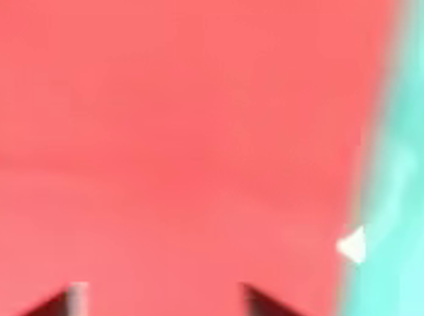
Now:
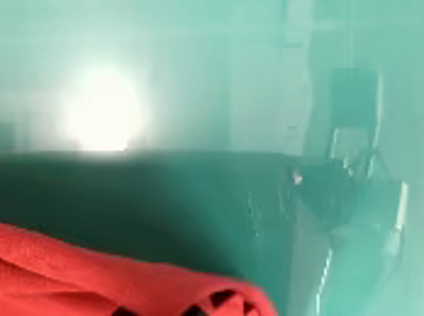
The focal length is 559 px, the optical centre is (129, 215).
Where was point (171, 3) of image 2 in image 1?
out of view
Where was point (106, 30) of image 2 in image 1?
out of view
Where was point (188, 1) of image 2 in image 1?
out of view
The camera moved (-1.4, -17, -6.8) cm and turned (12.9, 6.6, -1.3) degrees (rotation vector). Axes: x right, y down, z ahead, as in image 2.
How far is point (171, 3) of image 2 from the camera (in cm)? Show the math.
Same point in image 1: out of view, so can't triangulate
Estimated depth ≈ 19.6 cm
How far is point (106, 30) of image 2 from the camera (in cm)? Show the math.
Same point in image 1: out of view, so can't triangulate
Estimated depth ≈ 20.4 cm
